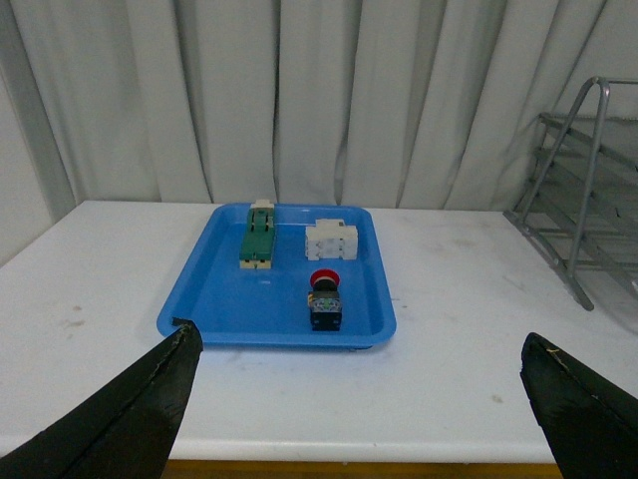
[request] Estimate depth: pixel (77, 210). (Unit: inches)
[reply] 28.0 inches
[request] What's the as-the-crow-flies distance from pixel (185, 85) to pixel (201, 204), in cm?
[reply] 21.0 centimetres
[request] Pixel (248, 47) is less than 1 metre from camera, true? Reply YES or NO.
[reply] YES
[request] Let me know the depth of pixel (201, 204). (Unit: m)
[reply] 0.738 metres
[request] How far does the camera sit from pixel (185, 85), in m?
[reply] 0.619 metres
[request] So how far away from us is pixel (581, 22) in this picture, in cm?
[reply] 57.3 centimetres
